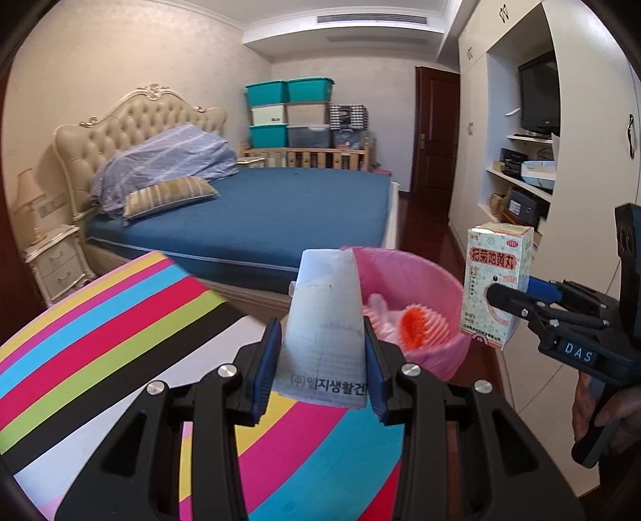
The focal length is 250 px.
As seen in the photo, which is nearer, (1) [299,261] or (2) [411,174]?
(1) [299,261]

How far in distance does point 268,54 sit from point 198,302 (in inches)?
173.43

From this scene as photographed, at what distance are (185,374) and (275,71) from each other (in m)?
4.591

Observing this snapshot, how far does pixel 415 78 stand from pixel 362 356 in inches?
158.12

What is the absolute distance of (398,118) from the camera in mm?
3106

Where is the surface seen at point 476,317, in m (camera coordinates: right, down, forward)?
(0.116, 0.041, 0.154)

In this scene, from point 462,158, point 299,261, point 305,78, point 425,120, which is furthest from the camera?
point 425,120

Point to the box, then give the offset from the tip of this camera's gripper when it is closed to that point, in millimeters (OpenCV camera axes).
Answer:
(495,277), offset (121, -25, 9)

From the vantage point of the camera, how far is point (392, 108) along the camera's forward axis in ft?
10.034

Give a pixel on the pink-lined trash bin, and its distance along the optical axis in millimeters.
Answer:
(424,281), 360 millimeters

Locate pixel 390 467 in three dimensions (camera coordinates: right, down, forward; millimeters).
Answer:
(53, 156, 134)

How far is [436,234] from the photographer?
2.415m

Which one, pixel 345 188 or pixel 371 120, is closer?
pixel 345 188

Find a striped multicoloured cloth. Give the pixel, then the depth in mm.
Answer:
(120,321), 257 mm

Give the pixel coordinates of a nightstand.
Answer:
(55, 260)

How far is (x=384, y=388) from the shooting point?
0.066 meters

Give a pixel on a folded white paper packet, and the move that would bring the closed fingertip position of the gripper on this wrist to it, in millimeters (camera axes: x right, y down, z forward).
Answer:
[325,321], offset (2, -12, -38)

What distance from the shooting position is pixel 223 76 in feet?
7.528

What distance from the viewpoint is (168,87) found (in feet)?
5.200

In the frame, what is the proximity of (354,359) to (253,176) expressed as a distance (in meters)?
1.977

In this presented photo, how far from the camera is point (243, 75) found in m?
2.627

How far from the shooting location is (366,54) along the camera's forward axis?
8.880 feet
